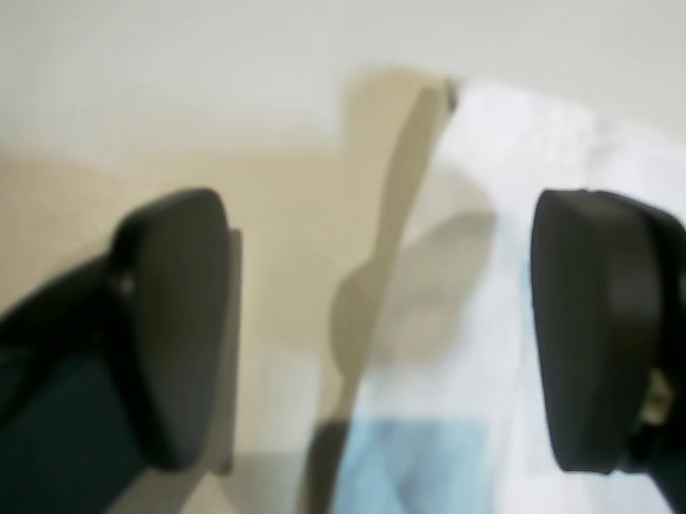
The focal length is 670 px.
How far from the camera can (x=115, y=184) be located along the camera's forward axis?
0.130 meters

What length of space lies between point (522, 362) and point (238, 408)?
0.181 feet

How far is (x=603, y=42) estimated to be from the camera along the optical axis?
0.462ft

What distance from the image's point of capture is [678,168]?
0.137 metres

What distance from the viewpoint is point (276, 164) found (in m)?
0.133

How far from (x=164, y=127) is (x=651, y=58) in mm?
104

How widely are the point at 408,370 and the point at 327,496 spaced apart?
28mm

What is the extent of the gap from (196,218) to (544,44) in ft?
0.283

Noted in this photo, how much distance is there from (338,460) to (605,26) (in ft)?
0.352

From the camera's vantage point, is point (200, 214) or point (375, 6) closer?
point (200, 214)

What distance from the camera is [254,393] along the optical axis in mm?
126

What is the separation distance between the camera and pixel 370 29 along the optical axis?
0.139 metres

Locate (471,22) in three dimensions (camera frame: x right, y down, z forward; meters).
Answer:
(0.027, -0.050, 0.140)

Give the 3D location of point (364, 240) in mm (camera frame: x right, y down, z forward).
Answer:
(4, -3, 131)

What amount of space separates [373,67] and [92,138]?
0.057 meters

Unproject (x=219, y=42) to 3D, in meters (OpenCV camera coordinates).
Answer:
(-0.024, -0.043, 0.136)

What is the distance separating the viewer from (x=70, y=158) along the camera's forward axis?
0.429 ft

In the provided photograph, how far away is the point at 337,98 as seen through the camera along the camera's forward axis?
5.34 inches

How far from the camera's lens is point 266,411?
4.94 inches
